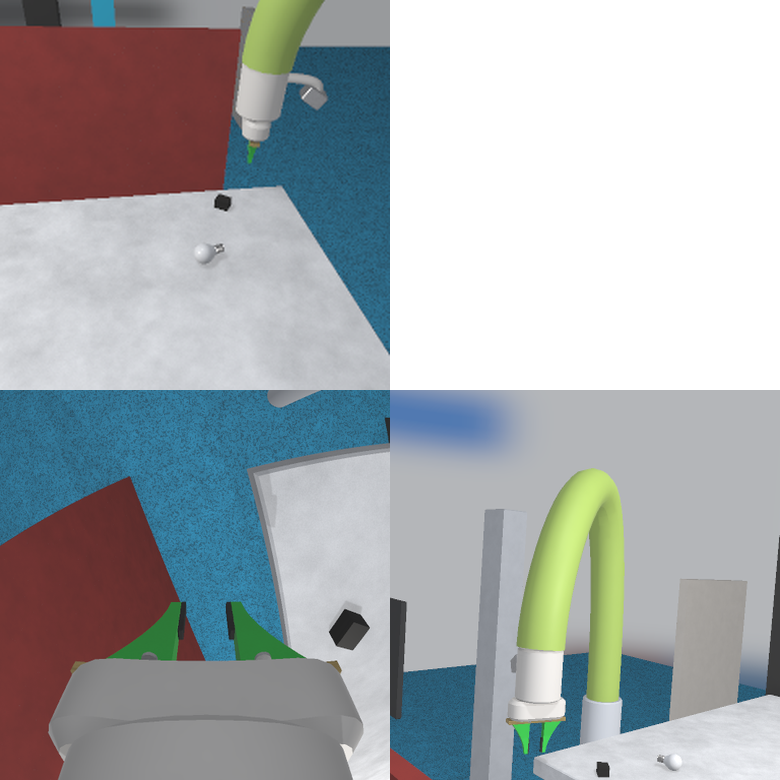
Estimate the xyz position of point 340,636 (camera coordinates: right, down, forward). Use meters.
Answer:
(0.100, 0.035, 0.162)

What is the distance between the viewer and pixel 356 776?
0.36 meters

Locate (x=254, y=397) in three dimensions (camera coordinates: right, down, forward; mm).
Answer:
(224, -720, 833)

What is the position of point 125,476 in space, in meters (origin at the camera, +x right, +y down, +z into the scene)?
(-0.288, -0.447, 1.015)

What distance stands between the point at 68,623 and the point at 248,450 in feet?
2.92

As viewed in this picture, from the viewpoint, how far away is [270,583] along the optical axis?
1.23 m

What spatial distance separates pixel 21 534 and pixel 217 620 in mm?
1083

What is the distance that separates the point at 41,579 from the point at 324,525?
0.45m

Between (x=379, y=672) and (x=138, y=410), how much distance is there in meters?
1.10

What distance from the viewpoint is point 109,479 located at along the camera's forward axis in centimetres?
102.1

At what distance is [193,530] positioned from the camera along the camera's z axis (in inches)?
44.21

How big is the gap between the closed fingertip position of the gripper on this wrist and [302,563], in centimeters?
6.7

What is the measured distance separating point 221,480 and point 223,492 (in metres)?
0.05

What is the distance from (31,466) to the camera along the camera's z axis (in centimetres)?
98.5

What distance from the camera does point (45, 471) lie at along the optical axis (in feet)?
3.28

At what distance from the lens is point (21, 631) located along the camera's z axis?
0.35 meters

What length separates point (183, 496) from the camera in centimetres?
105.2

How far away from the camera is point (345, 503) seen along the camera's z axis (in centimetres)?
13.1

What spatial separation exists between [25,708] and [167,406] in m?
1.04
